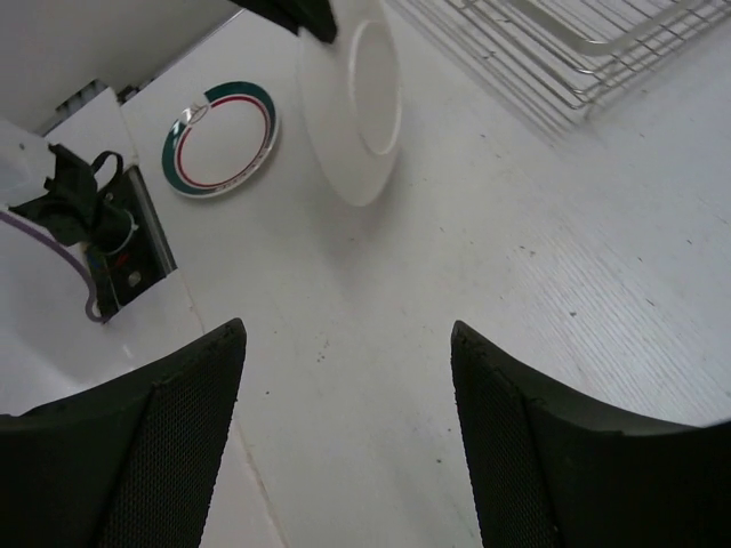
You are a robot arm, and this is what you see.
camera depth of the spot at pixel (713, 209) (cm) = 38.7
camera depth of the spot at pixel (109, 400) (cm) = 8.1
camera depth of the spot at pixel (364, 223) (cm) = 49.5
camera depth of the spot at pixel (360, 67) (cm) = 32.2
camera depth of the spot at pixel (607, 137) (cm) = 43.8
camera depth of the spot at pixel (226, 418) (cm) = 13.1
